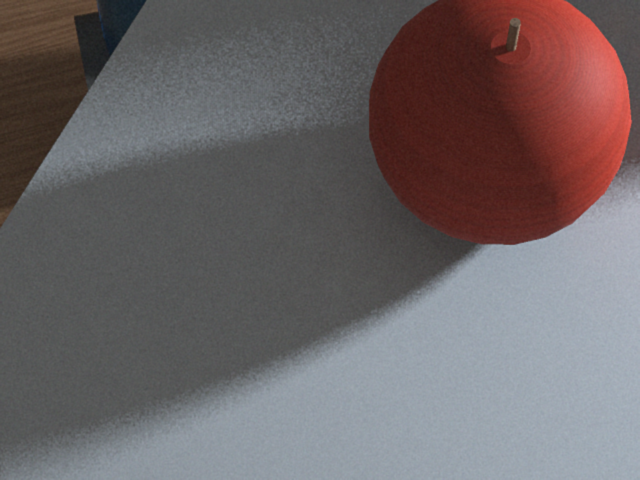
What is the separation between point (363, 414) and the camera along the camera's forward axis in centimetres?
40.9

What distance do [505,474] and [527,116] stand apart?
0.089 meters

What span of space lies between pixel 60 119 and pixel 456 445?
841 millimetres

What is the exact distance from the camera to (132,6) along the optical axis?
972 mm

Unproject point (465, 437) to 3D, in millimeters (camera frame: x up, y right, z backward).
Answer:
(-49, 36, -406)

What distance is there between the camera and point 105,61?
41.25 inches

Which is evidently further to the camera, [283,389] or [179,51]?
[179,51]

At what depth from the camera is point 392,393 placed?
41.2cm

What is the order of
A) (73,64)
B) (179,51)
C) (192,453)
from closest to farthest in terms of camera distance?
(192,453) → (179,51) → (73,64)

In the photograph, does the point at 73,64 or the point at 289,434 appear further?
the point at 73,64

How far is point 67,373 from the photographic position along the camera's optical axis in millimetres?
414

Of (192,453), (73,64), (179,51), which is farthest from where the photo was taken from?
(73,64)

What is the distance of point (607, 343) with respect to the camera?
16.47 inches

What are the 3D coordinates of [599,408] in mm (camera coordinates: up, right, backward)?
(-43, 71, -410)

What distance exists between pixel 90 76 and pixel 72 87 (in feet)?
0.571

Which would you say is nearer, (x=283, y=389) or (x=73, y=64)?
(x=283, y=389)

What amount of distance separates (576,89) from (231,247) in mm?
103

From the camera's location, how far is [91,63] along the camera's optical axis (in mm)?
1047

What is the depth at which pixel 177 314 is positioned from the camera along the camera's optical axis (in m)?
0.422

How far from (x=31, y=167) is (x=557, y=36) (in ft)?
2.749

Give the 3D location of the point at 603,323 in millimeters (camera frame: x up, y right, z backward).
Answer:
(-22, 74, -421)

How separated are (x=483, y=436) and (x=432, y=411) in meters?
0.014

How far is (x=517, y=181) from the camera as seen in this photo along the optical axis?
1.268 ft
